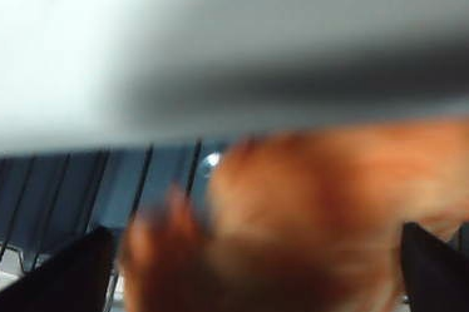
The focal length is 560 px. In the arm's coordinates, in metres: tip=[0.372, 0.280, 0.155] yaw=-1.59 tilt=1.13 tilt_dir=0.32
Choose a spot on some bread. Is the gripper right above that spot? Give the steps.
Bread: pixel (307, 247)
Spot straight below the gripper: (259, 244)
Offset right in the picture ≈ 0.012 m
Offset up in the picture ≈ -0.004 m
Picture right, in the arm's axes = (cos(yaw), sin(yaw)) = (cos(-1.59), sin(-1.59)) = (-0.019, -1.000)
Picture up, in the arm's axes = (-sin(yaw), cos(yaw)) = (1.000, -0.019)
Move = offset right * picture right + offset up * picture up = 0.012 * (-0.019, -1.000) + (-0.004) * (1.000, -0.019) = (-0.004, -0.012) m
Target = tip + move = (0.372, 0.280) + (-0.004, -0.012) = (0.368, 0.268) m
Distance to move = sqrt((-0.004)^2 + (-0.012)^2) = 0.013 m
Lined up (within 0.02 m)? 0.013 < 0.02, so yes
